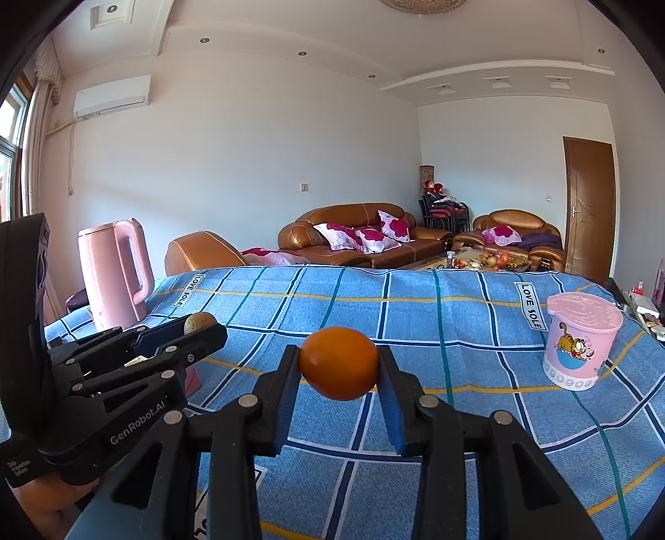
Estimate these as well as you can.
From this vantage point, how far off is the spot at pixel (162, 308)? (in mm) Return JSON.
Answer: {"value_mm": 440}
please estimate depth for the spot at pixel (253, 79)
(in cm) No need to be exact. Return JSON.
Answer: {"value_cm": 200}
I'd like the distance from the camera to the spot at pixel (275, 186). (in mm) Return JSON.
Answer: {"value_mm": 2532}
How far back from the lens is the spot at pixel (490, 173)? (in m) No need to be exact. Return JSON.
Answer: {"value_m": 3.21}
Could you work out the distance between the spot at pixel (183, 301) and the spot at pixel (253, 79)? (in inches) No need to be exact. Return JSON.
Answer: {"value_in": 111}
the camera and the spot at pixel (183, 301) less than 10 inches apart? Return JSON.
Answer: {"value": false}
